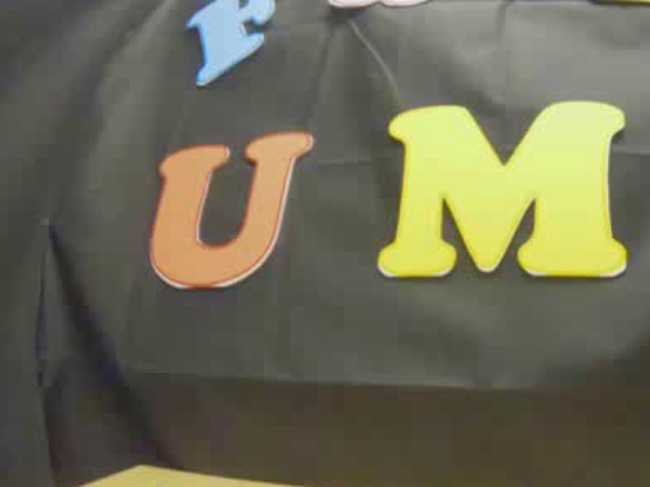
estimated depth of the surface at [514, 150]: 74.8 cm
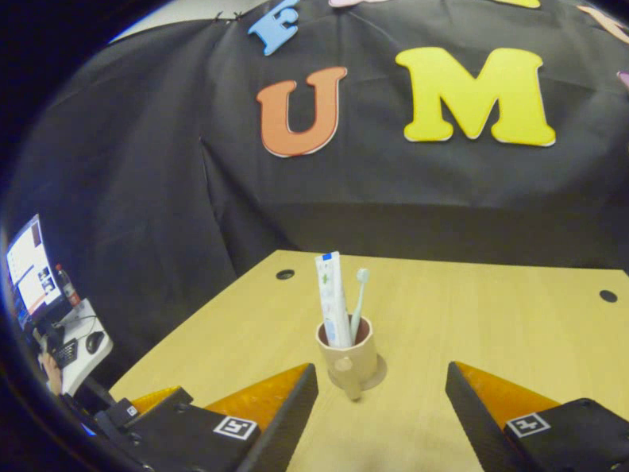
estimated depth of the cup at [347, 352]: 28.2 cm
